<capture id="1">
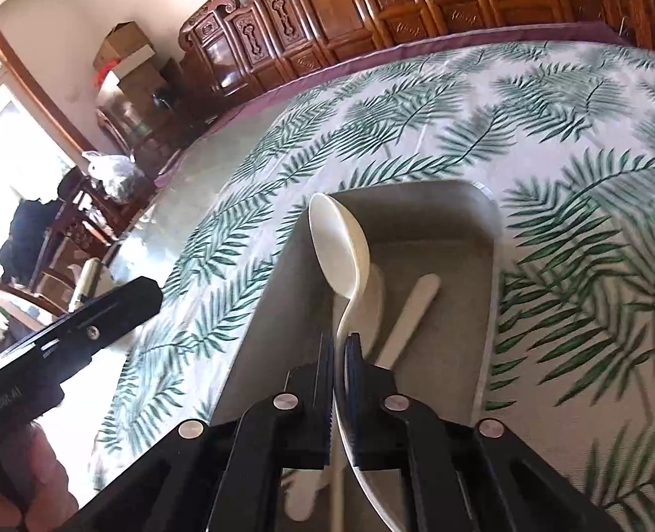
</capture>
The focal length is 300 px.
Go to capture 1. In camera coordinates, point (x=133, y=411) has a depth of 26 centimetres.
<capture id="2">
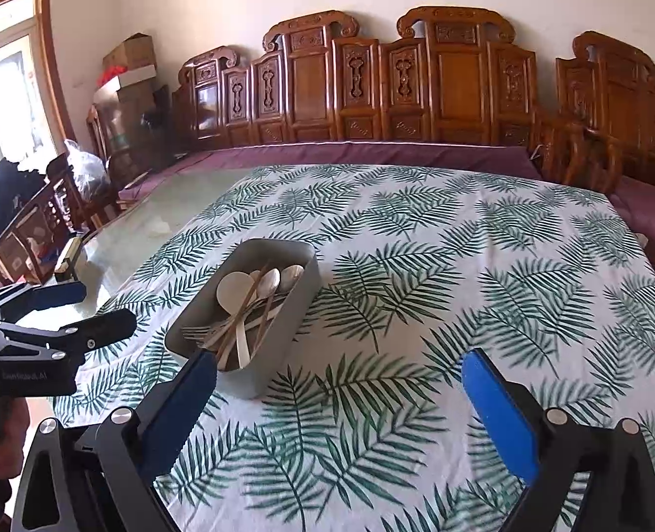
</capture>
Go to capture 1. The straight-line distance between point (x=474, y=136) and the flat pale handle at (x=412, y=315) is 19 centimetres.
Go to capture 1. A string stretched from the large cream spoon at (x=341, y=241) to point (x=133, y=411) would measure 30 centimetres.
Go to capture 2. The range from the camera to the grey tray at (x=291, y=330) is 34 centimetres.
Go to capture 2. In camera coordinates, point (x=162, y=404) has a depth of 8 centimetres.
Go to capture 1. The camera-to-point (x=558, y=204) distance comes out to 16 centimetres.
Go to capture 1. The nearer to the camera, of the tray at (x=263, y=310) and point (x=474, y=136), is the tray at (x=263, y=310).
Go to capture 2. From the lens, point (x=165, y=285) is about 47 centimetres away.
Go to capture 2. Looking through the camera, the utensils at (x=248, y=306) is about 37 centimetres away.
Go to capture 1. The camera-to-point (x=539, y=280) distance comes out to 14 centimetres.
